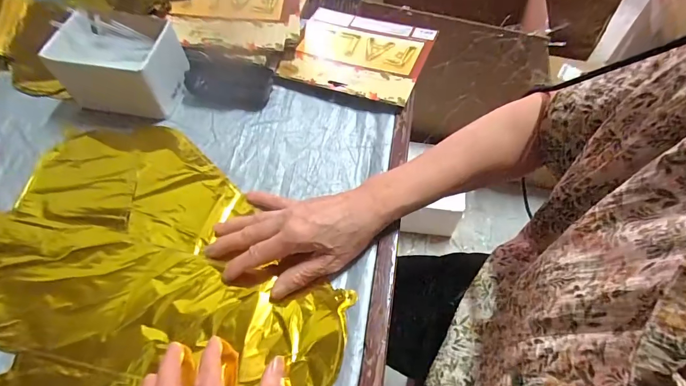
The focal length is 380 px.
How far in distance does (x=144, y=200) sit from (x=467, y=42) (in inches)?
30.97

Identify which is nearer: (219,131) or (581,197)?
(581,197)

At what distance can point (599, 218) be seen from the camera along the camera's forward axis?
0.865 feet

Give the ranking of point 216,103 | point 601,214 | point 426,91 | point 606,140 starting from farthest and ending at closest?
point 426,91 → point 216,103 → point 606,140 → point 601,214

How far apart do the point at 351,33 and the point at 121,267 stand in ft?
1.388

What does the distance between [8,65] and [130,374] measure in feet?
1.566

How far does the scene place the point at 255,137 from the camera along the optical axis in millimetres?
483

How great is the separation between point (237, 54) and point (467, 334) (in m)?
0.450

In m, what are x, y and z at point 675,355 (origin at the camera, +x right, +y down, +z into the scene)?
(0.156, 0.076, 0.165)

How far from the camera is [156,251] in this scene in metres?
0.410

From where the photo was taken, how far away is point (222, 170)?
457mm

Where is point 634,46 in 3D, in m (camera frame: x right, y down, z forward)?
(1.021, -0.514, 1.270)

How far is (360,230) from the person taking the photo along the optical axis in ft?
1.180

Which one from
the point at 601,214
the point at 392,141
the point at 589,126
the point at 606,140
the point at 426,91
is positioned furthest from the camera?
the point at 426,91

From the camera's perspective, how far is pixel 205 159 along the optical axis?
472 millimetres

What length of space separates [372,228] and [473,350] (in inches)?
6.37

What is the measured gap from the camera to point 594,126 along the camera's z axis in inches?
12.50

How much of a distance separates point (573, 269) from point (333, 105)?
347mm

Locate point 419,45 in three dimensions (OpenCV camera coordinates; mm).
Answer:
(109, -208, 535)

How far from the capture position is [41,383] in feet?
1.136

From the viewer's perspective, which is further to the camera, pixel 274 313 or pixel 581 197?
pixel 274 313

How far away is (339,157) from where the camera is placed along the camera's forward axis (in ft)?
1.527

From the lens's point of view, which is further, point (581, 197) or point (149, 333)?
point (149, 333)
